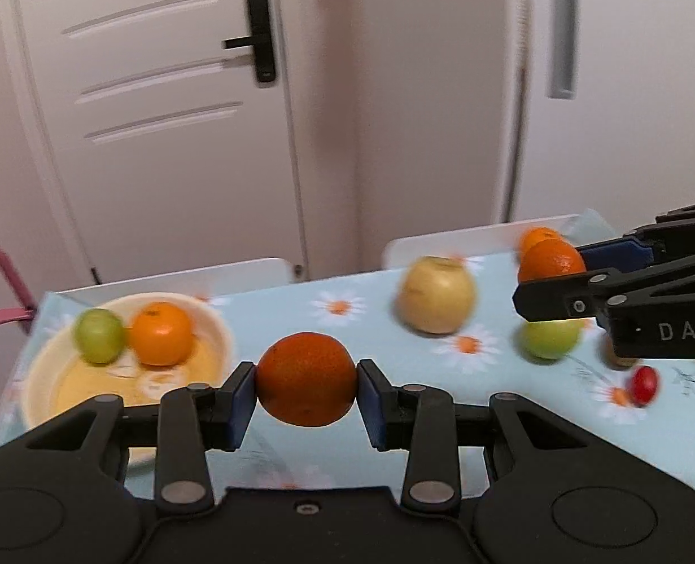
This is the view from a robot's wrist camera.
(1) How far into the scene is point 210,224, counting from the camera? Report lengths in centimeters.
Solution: It's 133.5 cm away.
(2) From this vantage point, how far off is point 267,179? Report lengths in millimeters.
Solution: 1288 mm.
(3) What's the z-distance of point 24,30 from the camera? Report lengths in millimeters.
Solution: Estimated at 796 mm.
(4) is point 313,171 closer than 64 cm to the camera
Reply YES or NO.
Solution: NO.
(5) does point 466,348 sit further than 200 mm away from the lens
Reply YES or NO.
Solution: YES.
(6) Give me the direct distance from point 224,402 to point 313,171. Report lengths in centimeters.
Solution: approx 126.7 cm
